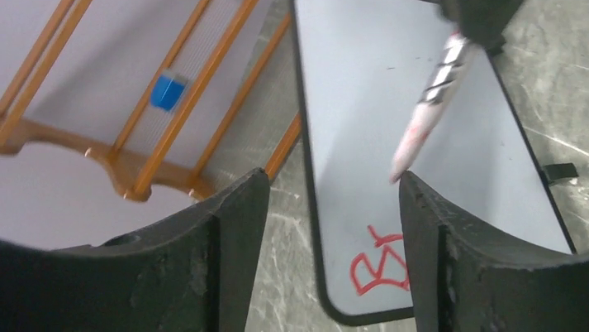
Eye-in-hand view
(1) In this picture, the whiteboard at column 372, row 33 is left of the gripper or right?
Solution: Right for the whiteboard at column 372, row 33.
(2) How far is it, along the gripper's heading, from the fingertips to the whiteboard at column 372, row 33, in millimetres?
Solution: Still 196 millimetres.
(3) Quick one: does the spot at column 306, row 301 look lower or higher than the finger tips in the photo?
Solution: The spot at column 306, row 301 is lower in the photo.
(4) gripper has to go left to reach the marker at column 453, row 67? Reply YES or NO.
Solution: NO
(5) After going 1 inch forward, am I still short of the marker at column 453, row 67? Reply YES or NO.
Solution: NO
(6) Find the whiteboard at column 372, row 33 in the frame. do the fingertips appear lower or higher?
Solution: The fingertips are lower in the frame.
